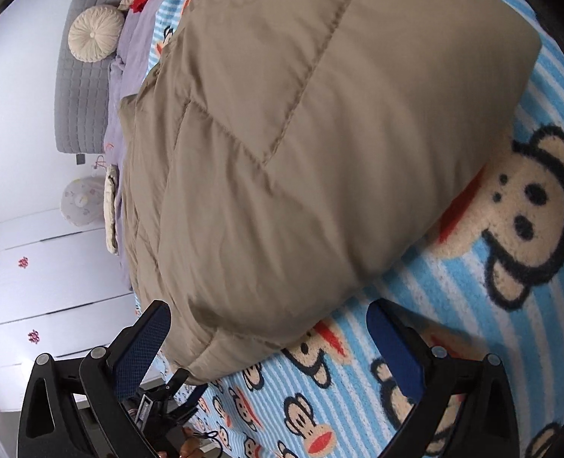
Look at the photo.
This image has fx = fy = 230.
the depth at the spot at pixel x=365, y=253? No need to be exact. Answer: around 7 centimeters
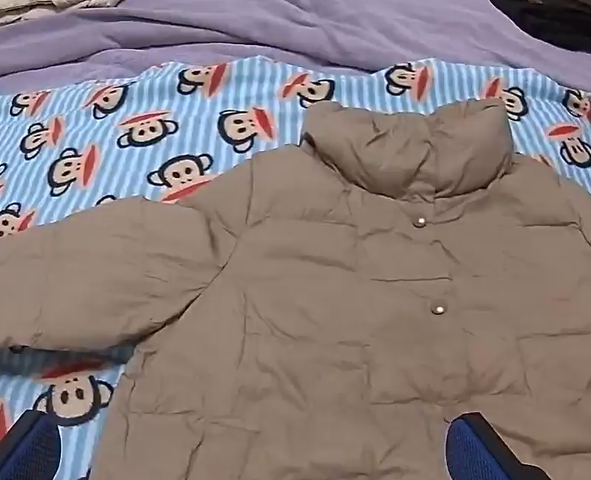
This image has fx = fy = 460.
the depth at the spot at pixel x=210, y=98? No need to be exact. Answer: around 50 centimeters
